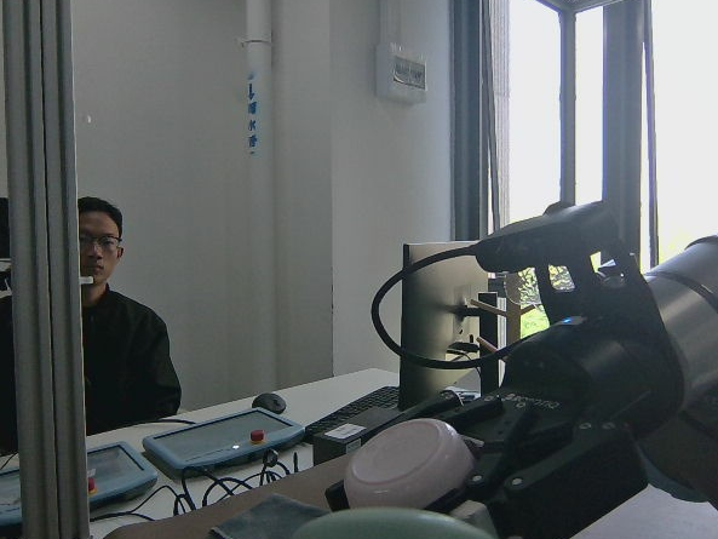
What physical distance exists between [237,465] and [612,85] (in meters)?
2.416

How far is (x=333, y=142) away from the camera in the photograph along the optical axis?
7.936ft

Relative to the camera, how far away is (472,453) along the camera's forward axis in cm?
29.9

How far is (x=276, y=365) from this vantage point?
2.614m

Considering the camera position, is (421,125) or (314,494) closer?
(314,494)

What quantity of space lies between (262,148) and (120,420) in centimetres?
141.9

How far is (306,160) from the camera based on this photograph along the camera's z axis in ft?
8.162

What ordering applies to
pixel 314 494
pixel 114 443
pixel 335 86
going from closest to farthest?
pixel 314 494 → pixel 114 443 → pixel 335 86

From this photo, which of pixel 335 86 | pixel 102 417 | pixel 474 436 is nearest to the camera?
pixel 474 436

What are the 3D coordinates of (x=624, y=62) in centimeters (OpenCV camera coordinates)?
(121.3, -94.8, 259.2)

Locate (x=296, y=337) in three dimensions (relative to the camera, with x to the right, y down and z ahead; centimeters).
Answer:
(-28.5, 30.7, 254.4)

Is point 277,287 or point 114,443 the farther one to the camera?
point 277,287

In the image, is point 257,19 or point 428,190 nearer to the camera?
point 257,19

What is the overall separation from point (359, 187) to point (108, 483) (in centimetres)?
180.3

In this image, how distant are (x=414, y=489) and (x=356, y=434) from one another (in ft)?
2.816

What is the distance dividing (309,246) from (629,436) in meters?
2.242

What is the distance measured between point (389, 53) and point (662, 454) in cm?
245.6

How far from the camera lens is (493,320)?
48.25 inches

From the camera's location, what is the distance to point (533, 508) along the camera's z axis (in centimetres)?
25.9

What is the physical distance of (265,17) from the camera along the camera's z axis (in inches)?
101.78

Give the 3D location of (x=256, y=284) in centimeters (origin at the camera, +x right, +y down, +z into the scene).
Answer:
(-47.3, 6.7, 258.3)

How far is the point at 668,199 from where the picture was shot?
8.409 feet

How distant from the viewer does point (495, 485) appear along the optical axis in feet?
0.906
